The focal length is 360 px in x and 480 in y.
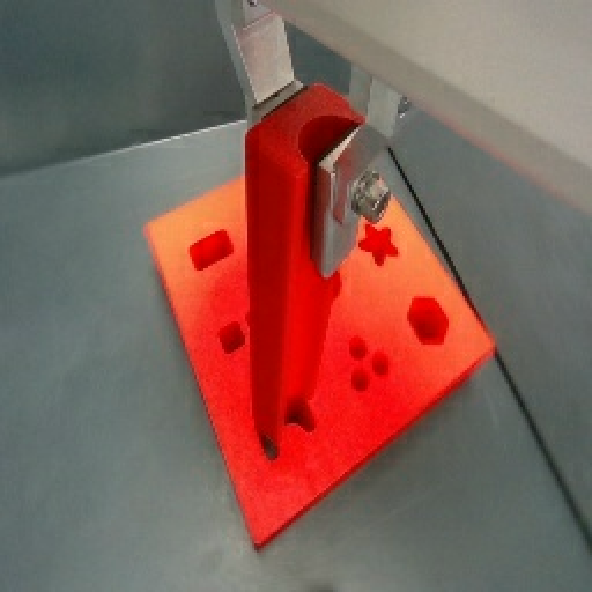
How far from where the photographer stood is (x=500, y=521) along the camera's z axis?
0.966ft

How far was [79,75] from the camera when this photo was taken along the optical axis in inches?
15.15

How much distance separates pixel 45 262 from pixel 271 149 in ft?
1.14

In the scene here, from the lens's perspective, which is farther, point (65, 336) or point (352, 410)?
point (65, 336)

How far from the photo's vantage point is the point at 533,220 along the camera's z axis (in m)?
0.34

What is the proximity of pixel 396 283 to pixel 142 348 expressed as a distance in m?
0.24

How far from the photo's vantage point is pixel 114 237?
385 millimetres

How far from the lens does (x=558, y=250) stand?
1.071 feet

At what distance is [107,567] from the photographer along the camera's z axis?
265 millimetres

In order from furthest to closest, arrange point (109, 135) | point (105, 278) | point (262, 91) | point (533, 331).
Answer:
point (109, 135), point (105, 278), point (533, 331), point (262, 91)

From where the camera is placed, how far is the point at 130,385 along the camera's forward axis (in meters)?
0.32

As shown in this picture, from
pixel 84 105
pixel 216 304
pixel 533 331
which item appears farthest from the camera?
pixel 84 105

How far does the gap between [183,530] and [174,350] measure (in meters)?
0.12

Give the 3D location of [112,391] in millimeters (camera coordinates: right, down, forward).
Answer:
(-157, 64, 318)

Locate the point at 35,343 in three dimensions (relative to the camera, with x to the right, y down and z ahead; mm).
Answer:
(-235, 33, 331)

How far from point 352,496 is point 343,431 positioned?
58 mm

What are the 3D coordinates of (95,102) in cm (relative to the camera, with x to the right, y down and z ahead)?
(-21.9, -16.4, 40.4)

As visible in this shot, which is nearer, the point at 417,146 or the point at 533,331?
the point at 533,331

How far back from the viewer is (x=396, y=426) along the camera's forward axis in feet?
0.89

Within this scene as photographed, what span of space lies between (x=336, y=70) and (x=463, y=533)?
42.5cm

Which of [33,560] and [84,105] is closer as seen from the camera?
[33,560]

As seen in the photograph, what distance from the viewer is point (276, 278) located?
0.15 meters

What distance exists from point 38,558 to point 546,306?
44.8cm
